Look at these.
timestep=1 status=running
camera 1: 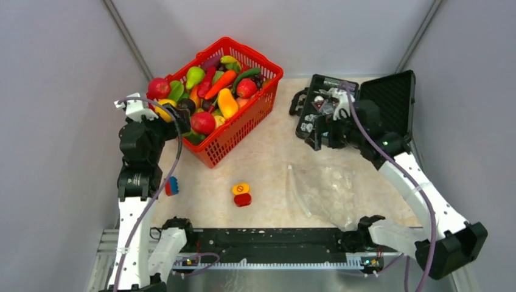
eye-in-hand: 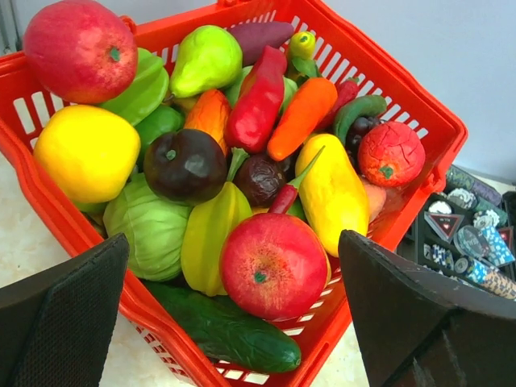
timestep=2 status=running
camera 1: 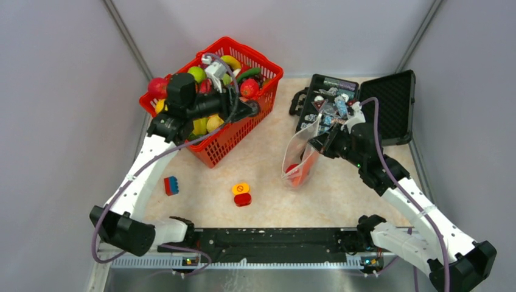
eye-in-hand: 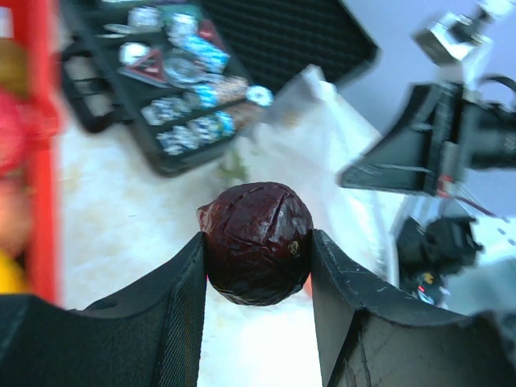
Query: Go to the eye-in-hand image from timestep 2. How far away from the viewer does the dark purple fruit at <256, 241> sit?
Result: approx. 12.4 cm
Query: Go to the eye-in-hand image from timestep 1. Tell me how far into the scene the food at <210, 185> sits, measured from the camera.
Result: approx. 26.7 cm
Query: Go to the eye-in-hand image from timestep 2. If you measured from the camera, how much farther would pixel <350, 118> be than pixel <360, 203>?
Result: approx. 42.8 cm
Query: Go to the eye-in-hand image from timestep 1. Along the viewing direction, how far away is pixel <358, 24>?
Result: approx. 57.8 cm
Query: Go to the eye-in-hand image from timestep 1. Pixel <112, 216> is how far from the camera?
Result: approx. 28.6 cm
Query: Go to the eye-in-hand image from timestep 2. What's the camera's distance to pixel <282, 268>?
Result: approx. 12.7 cm
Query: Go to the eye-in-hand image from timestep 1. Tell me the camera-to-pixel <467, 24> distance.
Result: approx. 58.2 cm
